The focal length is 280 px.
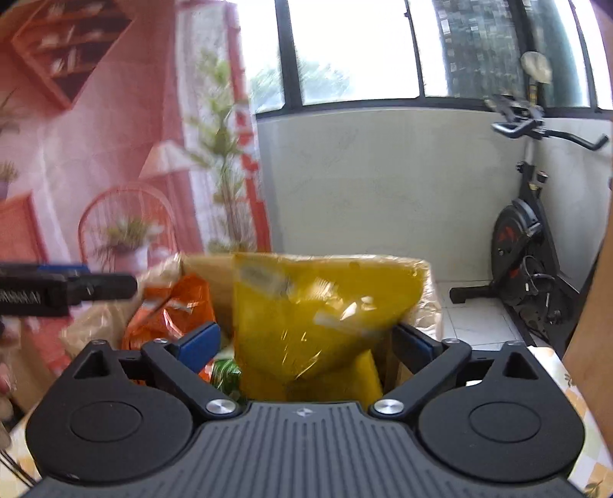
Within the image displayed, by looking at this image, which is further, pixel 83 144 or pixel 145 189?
pixel 145 189

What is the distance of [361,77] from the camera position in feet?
4.507

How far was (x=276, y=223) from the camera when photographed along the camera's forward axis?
161.4cm

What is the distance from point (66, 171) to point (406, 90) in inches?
65.87

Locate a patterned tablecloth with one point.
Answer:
(574, 383)

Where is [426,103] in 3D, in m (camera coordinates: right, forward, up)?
(0.692, 1.347, 0.847)

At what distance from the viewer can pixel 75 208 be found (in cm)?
74.5

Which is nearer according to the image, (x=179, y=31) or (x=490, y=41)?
(x=179, y=31)

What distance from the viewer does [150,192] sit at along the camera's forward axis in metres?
0.971

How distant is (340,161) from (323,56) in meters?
0.658

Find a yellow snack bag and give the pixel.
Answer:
[322,317]

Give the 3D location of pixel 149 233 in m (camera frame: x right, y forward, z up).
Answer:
(-0.596, 0.998, 0.080)

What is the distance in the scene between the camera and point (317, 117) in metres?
1.389

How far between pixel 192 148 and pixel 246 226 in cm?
46.9

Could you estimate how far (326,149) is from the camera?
55.93 inches

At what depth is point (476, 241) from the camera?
1.415 metres

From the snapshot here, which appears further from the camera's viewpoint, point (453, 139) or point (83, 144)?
point (453, 139)

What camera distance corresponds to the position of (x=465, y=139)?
124.9cm

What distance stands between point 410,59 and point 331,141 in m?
0.724
